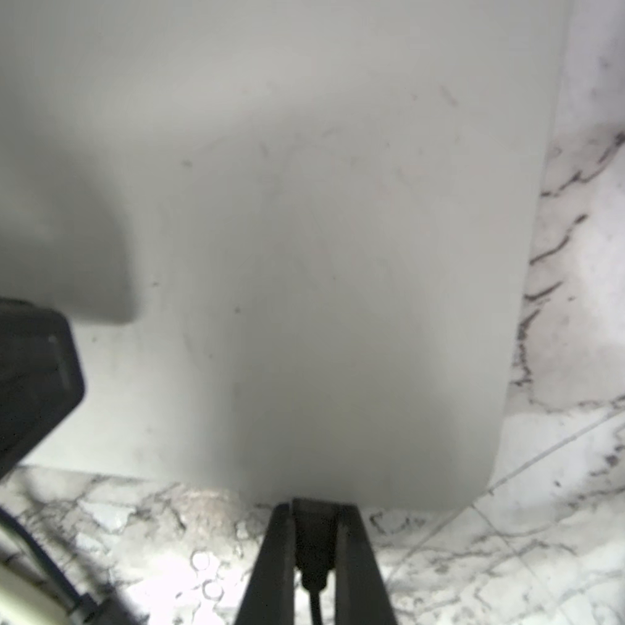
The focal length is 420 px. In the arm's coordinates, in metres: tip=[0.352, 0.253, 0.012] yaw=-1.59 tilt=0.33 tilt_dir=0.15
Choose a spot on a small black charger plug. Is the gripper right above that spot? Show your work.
Small black charger plug: pixel (314, 538)
Where the gripper would land: (319, 534)
Offset right in the image ≈ -0.001 m
Offset up in the image ≈ 0.003 m
Image right, in the arm's axes = (cos(yaw), sin(yaw)) = (cos(-1.59), sin(-1.59)) = (-0.019, -1.000)
Image up, in the arm's axes = (-sin(yaw), cos(yaw)) = (1.000, -0.019)
Move = offset right × image right + offset up × image up = -0.001 × (-0.019, -1.000) + 0.003 × (1.000, -0.019) = (0.003, 0.001) m
New position = tip + move = (0.352, 0.253) + (0.003, 0.001) = (0.355, 0.254) m
Distance to move = √(0.003² + 0.001²) = 0.003 m
Lined up (within 0.02 m)? 0.003 < 0.02, so yes
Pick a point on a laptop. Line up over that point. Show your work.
Laptop: pixel (251, 130)
Where the gripper would land: (319, 534)
Offset right in the image ≈ -0.013 m
Offset up in the image ≈ 0.081 m
Image right, in the arm's axes = (cos(yaw), sin(yaw)) = (cos(-1.59), sin(-1.59)) = (-0.019, -1.000)
Image up, in the arm's axes = (-sin(yaw), cos(yaw)) = (1.000, -0.019)
Move = offset right × image right + offset up × image up = -0.013 × (-0.019, -1.000) + 0.081 × (1.000, -0.019) = (0.081, 0.011) m
New position = tip + move = (0.352, 0.253) + (0.081, 0.011) = (0.433, 0.264) m
Distance to move = √(0.081² + 0.011²) = 0.082 m
Lined up already (within 0.02 m)? 0.082 ≥ 0.02, so no
